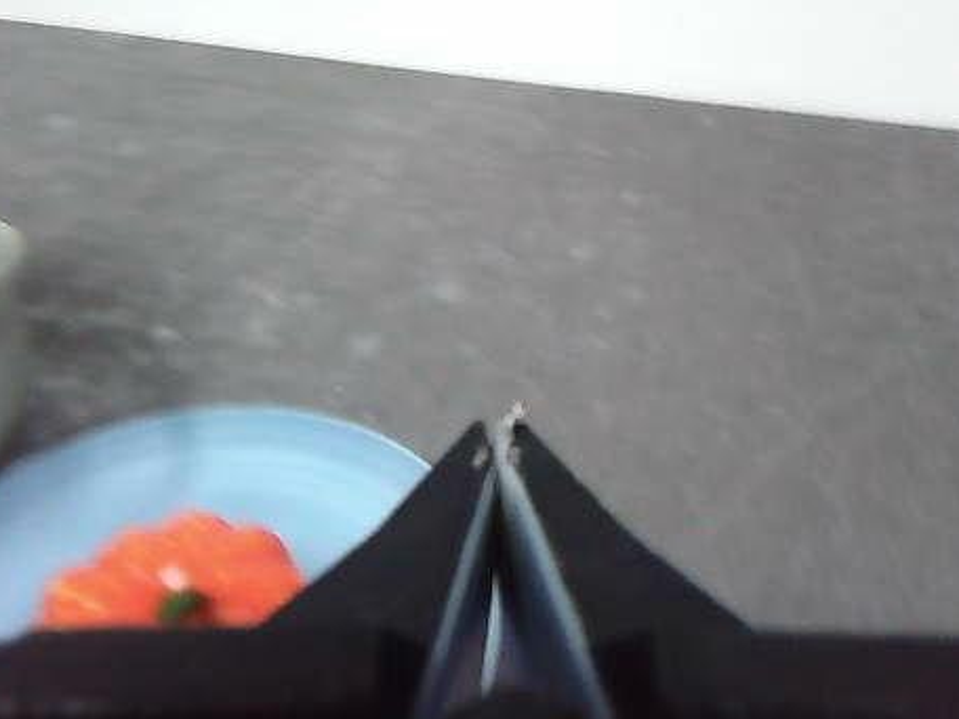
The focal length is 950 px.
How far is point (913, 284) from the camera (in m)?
0.524
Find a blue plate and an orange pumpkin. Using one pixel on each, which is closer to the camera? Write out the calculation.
Blue plate: pixel (310, 476), depth ≈ 37.4 cm
Orange pumpkin: pixel (190, 570), depth ≈ 27.2 cm
Depths: 27.2 < 37.4
Closer to the camera: orange pumpkin
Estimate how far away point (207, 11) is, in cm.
85.2
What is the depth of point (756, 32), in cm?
73.3
